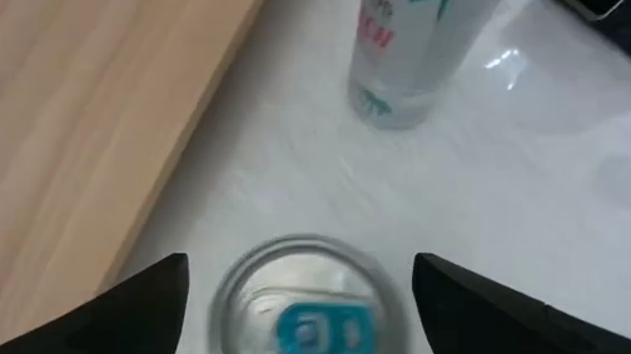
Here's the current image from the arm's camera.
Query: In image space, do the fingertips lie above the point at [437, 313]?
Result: yes
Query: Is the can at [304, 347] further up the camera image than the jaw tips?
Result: no
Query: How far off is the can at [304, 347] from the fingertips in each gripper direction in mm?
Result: right: 15 mm, down: 103 mm, forward: 92 mm
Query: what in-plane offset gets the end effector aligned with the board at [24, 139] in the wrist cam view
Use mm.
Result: left: 147 mm, up: 8 mm
